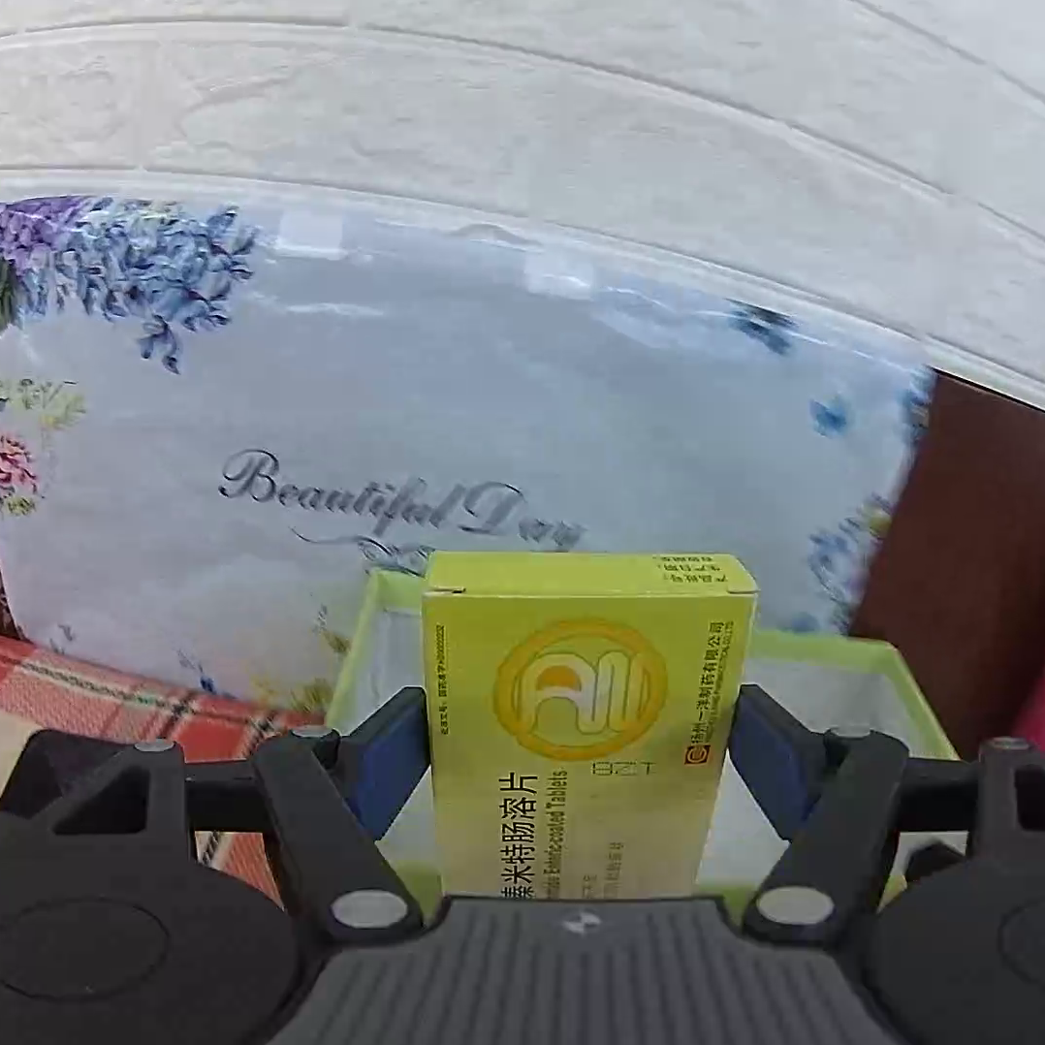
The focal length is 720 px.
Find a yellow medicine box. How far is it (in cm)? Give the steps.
Pixel: (582, 682)
Opposite edges: (428, 725), (729, 727)
Apparent size = sqrt((729 - 428)^2 + (727 - 725)^2) = 301 px
Real size ≈ 5.8 cm
Distance = focal length * real size / apparent size = 720 * 5.8 / 301 = 13.9 cm
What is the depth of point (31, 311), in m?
0.264
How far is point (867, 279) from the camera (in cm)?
32.0
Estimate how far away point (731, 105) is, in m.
0.281
